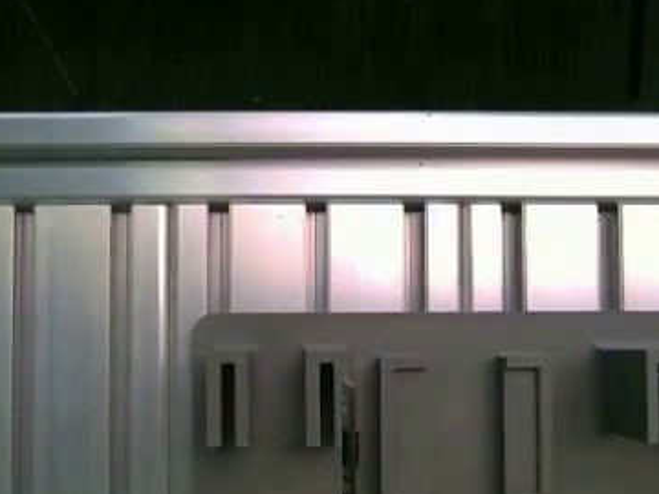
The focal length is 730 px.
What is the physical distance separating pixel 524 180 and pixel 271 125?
0.105 meters

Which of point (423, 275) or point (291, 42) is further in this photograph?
point (291, 42)

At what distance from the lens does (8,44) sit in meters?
1.106

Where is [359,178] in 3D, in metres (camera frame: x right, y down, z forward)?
(0.012, -0.027, 0.299)

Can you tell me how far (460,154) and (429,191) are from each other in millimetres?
20

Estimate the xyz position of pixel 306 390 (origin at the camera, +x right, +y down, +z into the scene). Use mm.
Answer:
(-8, 52, 259)

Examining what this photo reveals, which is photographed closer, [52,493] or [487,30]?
[52,493]

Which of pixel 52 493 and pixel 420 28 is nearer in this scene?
pixel 52 493

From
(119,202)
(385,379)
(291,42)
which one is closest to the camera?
(385,379)

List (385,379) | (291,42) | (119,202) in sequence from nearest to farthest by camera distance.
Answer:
(385,379)
(119,202)
(291,42)

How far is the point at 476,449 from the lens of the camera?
0.916ft

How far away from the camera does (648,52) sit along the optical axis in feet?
3.755

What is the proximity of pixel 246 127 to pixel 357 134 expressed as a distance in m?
0.045

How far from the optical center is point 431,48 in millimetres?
1130

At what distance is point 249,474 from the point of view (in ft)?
0.902

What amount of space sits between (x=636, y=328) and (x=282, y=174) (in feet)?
0.506

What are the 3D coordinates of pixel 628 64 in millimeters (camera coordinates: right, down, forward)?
(451, -272, 1137)

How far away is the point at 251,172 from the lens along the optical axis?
0.978 feet

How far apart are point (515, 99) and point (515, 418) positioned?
917mm

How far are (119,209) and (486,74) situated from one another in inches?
36.26

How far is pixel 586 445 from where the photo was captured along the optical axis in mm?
282

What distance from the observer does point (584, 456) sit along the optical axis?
28.1 cm

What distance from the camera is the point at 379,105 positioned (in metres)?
1.113
